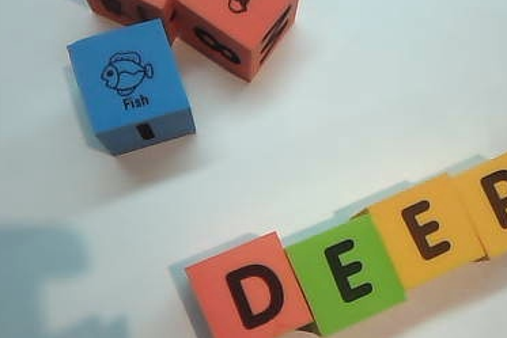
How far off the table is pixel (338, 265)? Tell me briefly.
It's 5.0 cm up.
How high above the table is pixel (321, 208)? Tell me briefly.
Its height is 0.0 cm.
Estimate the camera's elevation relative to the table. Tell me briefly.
It's 36.7 cm up.
